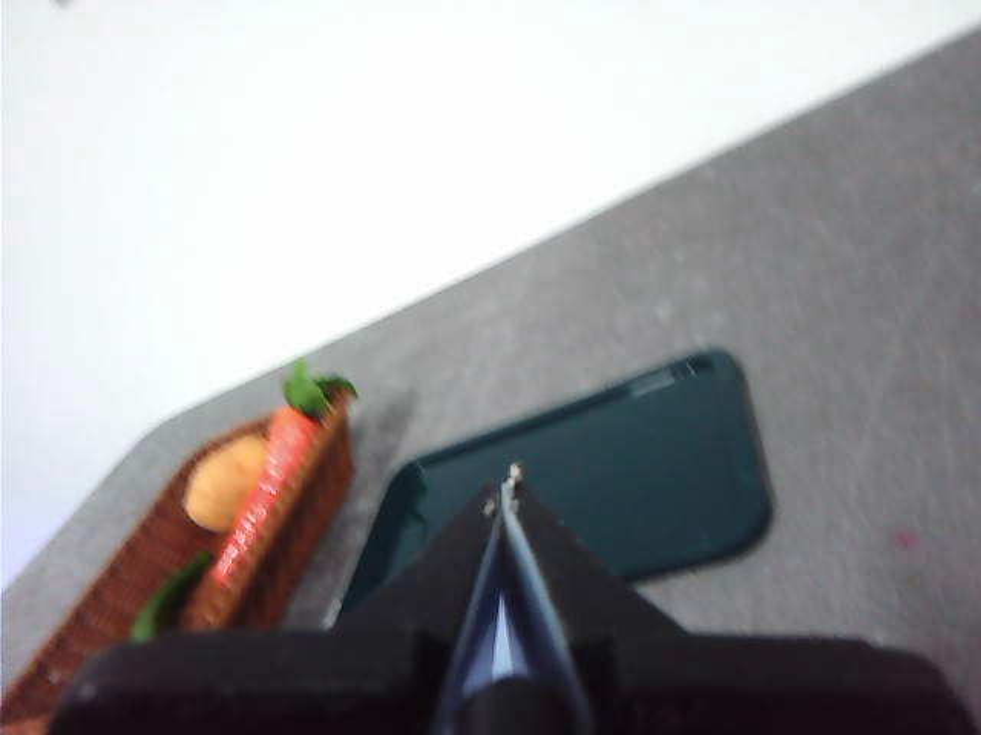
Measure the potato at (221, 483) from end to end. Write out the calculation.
Real size: about 7.5 cm
Endpoints: (201, 524), (244, 437)
Apparent size = sqrt((244 - 201)^2 + (524 - 437)^2) = 97 px
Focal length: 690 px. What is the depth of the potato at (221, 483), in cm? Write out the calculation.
Distance = focal length * real size / apparent size = 690 * 7.5 / 97 = 53.4 cm
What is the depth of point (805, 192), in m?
0.563
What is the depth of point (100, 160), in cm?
80.3
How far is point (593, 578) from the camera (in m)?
0.092
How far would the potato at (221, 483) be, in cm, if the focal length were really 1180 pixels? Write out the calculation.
Distance = focal length * real size / apparent size = 1180 * 7.5 / 97 = 91.2 cm
